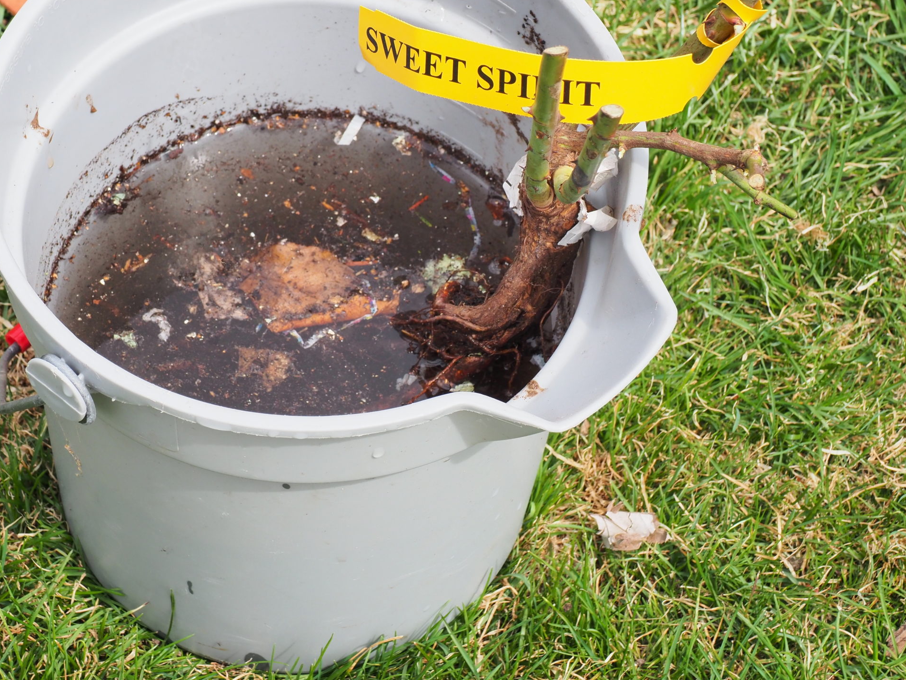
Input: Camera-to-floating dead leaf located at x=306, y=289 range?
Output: The camera is 79.9 cm from the floating dead leaf located at x=306, y=289.
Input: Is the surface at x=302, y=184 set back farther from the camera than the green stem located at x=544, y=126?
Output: Yes
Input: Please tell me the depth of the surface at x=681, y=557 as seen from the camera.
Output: Roughly 83.4 cm from the viewpoint.
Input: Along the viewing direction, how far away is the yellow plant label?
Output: It's about 64.3 cm away.
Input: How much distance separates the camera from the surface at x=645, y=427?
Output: Depth: 85.5 cm.
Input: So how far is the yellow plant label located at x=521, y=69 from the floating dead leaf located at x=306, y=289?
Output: Estimated: 19.9 cm.
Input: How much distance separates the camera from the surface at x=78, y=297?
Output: Depth: 78.0 cm.
